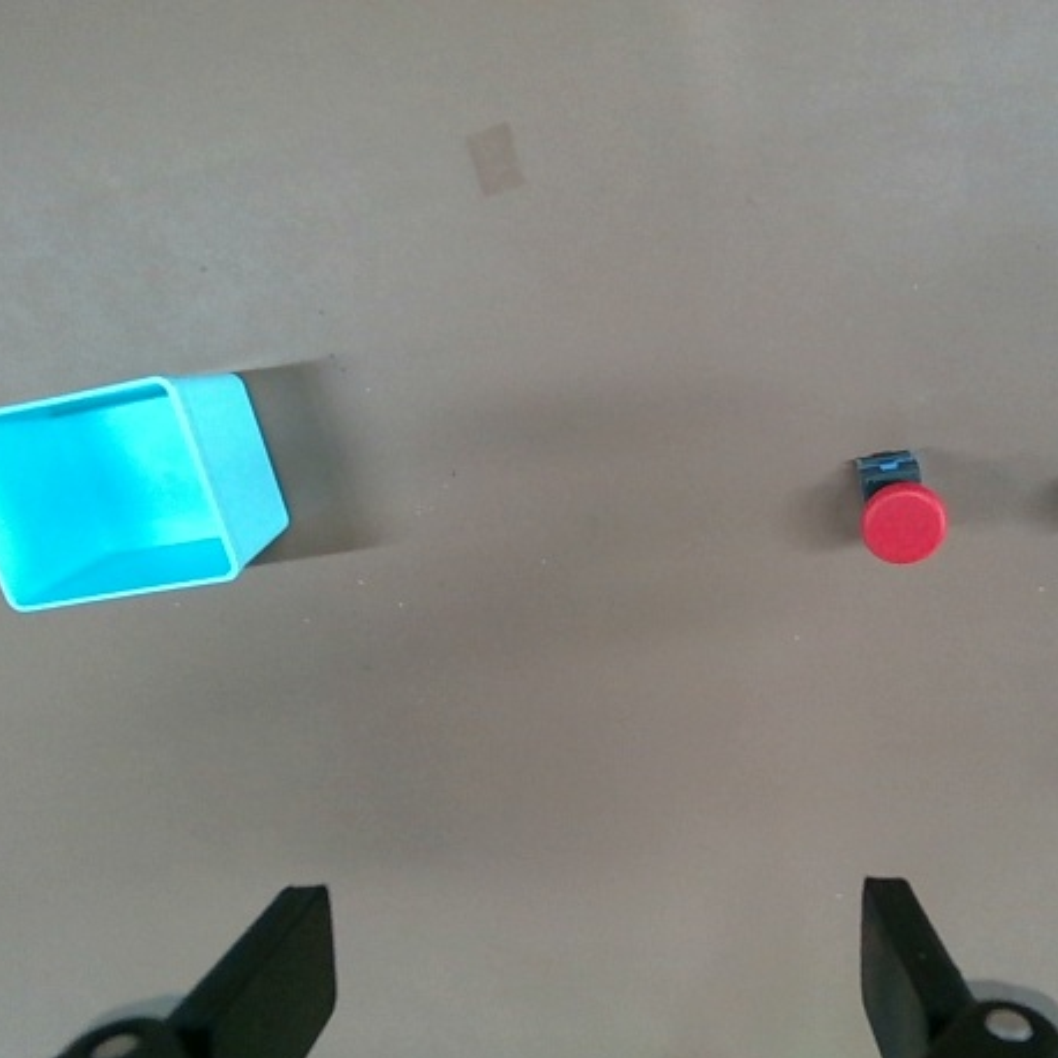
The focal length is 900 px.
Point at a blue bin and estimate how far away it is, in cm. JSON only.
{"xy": [135, 486], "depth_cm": 53.6}
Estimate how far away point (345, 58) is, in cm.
43.7
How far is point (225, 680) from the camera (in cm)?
57.6
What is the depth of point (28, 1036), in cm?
72.1
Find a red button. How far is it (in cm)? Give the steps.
Position in the image: (906, 520)
Edges: (862, 522), (945, 522)
Span in pixels = 945 - 862 = 83 px
Real span ≈ 3.7 cm
Distance = focal length × real span / span in pixels = 900 × 3.7 / 83 = 40.1 cm
